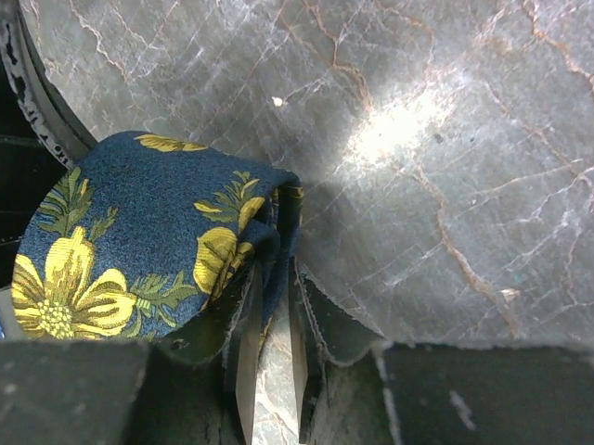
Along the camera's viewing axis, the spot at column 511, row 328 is 5.1 in out.
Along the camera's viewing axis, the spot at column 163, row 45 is 7.0 in out.
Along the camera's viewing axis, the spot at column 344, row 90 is 5.8 in out.
